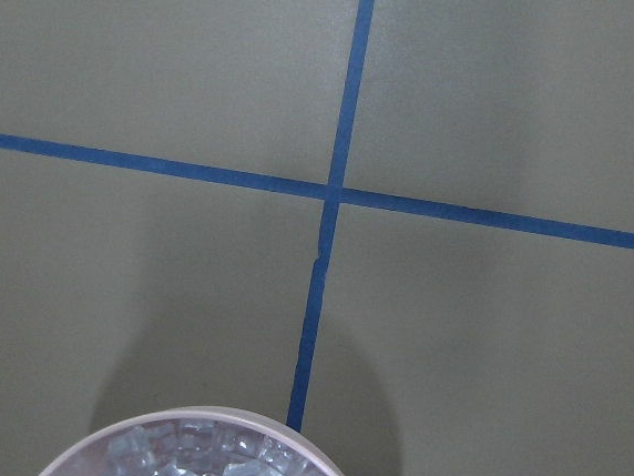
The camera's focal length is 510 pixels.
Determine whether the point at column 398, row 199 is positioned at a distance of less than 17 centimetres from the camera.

No

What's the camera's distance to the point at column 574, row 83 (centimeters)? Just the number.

33.9

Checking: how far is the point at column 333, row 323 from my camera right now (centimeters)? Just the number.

33.8

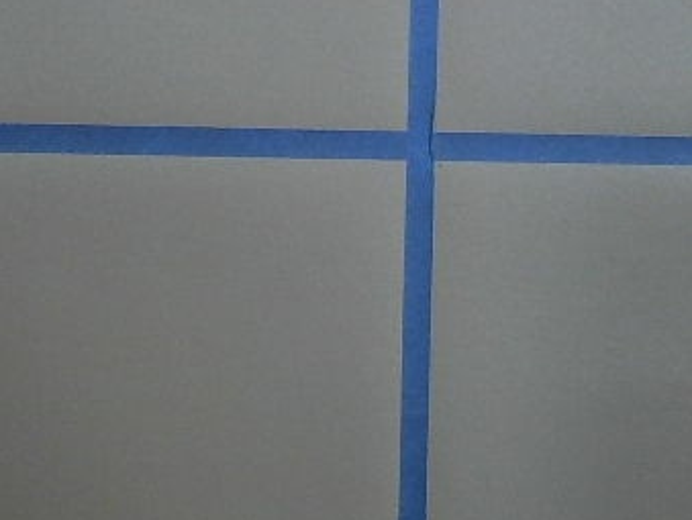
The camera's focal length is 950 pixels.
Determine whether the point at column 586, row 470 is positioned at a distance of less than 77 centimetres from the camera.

Yes

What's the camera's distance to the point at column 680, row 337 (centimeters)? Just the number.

33.9

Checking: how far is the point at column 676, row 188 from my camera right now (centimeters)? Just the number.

33.9

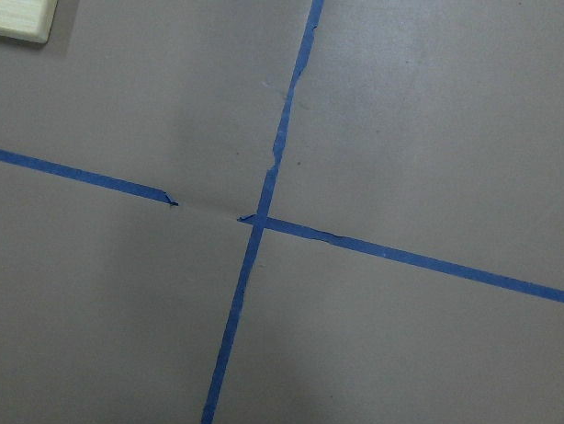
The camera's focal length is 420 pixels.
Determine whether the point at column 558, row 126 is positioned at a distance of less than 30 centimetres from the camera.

No

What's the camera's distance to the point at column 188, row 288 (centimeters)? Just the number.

36.8

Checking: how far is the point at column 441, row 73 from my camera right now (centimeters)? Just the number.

37.3

